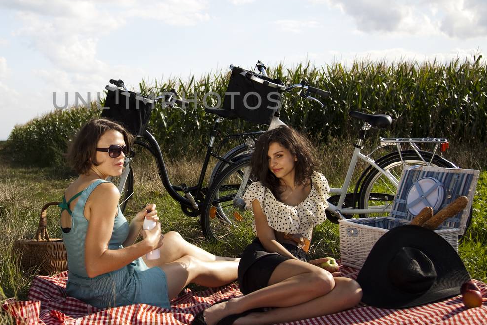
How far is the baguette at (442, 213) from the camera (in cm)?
351.2
